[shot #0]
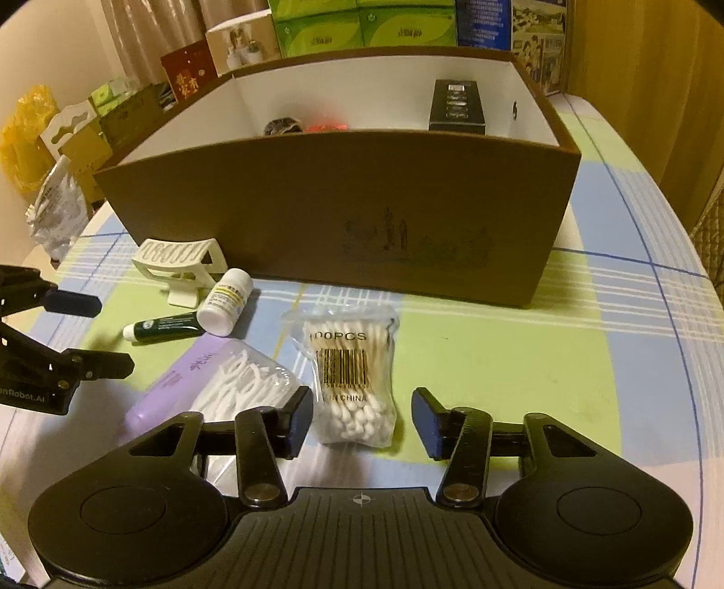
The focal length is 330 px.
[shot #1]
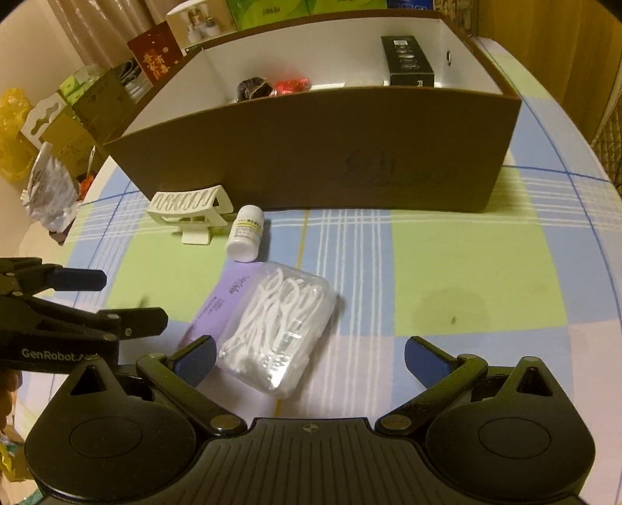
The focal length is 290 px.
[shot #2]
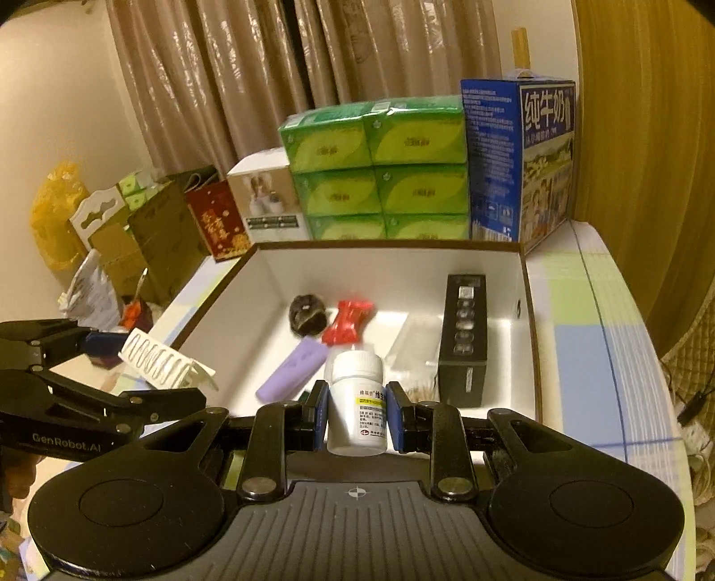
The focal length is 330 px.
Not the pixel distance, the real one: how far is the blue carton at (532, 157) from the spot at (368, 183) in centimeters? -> Around 24.3 cm
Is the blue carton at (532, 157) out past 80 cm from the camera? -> Nope
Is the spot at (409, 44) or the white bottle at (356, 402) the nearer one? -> The white bottle at (356, 402)
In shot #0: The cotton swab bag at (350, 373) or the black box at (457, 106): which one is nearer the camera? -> The cotton swab bag
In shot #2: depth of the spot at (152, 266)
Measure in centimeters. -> Around 106.9 cm
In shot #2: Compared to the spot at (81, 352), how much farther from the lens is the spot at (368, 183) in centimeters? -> Around 29.2 cm
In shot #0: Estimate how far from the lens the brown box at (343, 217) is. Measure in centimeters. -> Around 18.7 cm
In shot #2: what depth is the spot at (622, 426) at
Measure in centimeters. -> Around 25.6 cm
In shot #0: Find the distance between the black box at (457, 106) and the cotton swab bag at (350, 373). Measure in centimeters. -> Around 22.9 cm
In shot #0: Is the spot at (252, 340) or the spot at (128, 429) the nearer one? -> The spot at (128, 429)
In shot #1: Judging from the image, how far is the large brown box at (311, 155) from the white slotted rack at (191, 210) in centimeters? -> Around 11.7 cm
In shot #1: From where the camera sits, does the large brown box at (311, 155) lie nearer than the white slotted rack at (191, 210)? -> Yep
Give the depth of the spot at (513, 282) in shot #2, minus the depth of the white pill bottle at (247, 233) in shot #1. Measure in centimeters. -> 12.6 cm
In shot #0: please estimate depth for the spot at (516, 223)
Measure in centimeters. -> Around 15.8 cm
